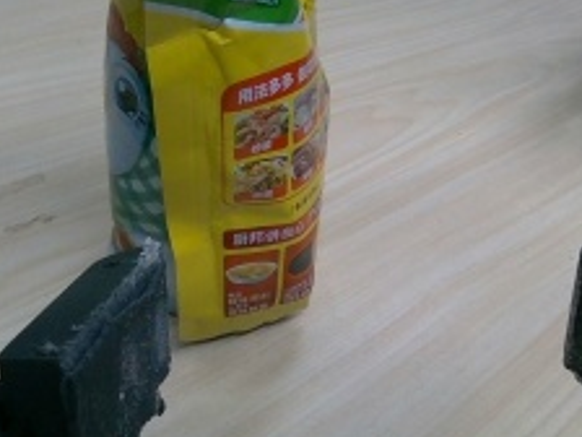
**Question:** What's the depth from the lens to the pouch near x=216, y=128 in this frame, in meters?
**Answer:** I'd estimate 0.134 meters.

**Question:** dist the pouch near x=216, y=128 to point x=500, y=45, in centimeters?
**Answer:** Straight line: 33.3 centimeters.

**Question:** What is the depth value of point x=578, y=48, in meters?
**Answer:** Around 0.412 meters.

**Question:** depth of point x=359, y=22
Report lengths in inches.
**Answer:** It's roughly 15.9 inches from the lens.

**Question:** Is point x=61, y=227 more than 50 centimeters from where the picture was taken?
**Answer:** No.

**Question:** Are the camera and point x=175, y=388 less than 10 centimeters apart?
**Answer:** No.

